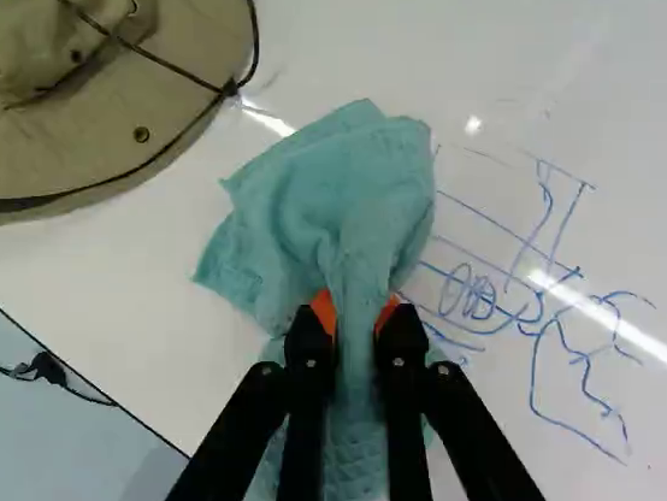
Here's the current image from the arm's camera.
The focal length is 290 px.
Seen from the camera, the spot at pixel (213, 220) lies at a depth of 229mm.
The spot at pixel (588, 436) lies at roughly 177mm from the camera.
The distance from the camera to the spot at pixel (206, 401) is 201mm.
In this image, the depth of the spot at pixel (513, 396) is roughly 186mm.
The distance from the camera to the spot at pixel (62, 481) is 875mm.
